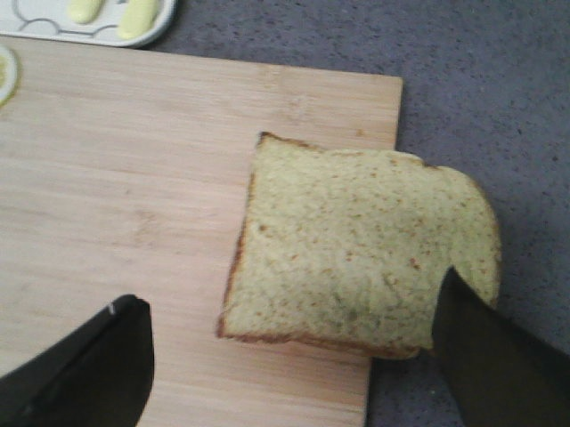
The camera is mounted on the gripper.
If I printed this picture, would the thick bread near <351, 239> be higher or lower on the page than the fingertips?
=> higher
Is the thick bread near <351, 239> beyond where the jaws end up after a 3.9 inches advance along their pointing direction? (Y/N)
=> Y
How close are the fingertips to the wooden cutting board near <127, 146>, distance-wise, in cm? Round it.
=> 21 centimetres
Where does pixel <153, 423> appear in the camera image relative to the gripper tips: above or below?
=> below
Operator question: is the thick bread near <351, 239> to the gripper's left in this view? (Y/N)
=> N
